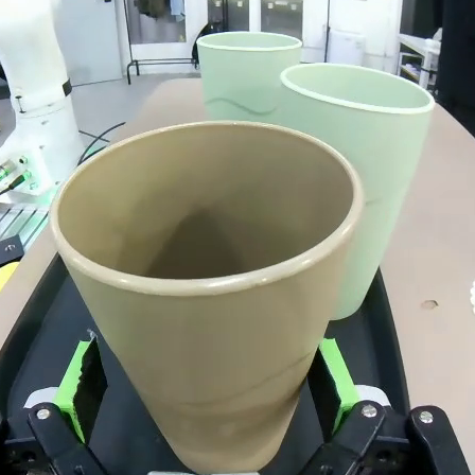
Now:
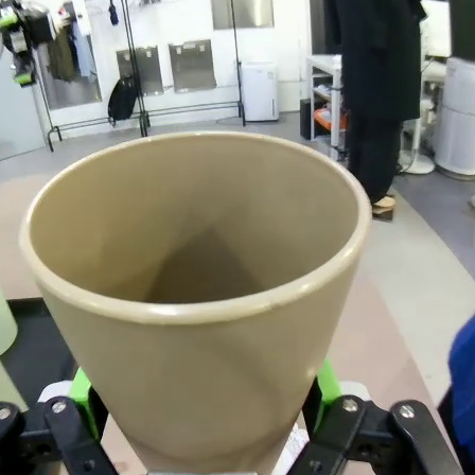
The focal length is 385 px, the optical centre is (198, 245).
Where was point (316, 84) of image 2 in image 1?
[404, 62]
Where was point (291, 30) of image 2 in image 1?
[382, 5]
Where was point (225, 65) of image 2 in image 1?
[314, 27]
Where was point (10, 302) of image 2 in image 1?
hidden
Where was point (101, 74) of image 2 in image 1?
[189, 16]
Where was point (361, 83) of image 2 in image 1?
[458, 68]
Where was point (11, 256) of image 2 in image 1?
hidden
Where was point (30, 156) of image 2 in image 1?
[105, 86]
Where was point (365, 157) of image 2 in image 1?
hidden
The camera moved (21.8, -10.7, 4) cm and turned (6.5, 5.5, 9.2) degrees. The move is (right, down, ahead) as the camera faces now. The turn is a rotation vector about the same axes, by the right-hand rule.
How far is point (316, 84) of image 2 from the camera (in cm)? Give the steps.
In image 1: (404, 62)
Lens distortion: too large to triangulate
Estimated depth ≈ 285.5 cm
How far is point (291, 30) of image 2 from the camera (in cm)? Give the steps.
In image 1: (382, 5)
Lens distortion: too large to triangulate
Estimated depth ≈ 330.0 cm
